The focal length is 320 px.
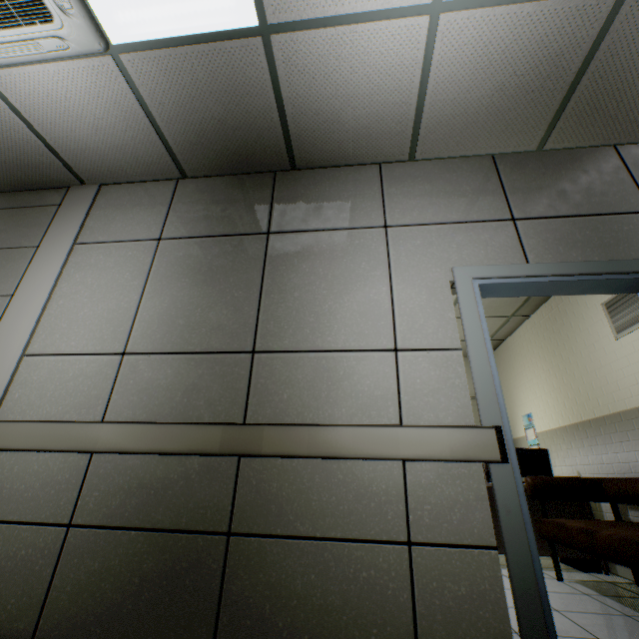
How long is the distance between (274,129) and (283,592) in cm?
295

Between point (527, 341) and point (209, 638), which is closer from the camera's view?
point (209, 638)

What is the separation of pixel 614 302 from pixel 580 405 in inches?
55.6

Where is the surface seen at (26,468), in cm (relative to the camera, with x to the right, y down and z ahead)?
(-177, 90, 193)

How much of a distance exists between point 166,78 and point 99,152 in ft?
3.27

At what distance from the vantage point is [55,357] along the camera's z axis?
88.5 inches

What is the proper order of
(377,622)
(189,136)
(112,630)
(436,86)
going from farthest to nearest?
(189,136) → (436,86) → (112,630) → (377,622)

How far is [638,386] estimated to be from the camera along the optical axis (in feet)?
10.5

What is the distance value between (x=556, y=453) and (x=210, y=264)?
5.26 m

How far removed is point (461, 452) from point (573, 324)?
3.61 m

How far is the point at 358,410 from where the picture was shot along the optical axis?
1.86 meters

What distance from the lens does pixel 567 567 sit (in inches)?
148

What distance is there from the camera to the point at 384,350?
2002 millimetres

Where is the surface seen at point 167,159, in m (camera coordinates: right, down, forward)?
(-1.31, -1.38, 2.74)

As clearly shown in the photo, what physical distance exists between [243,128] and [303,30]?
30.7 inches

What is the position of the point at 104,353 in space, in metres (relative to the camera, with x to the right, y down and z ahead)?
(-1.49, 0.24, 2.22)

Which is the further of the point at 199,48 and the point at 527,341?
the point at 527,341

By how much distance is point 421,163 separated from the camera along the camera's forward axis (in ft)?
8.84

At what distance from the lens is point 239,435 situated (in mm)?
1822

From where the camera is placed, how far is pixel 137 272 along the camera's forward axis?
98.9 inches

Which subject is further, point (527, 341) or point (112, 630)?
point (527, 341)

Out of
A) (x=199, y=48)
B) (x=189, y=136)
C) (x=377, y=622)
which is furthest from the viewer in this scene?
(x=189, y=136)

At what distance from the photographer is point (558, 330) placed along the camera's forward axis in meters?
4.44
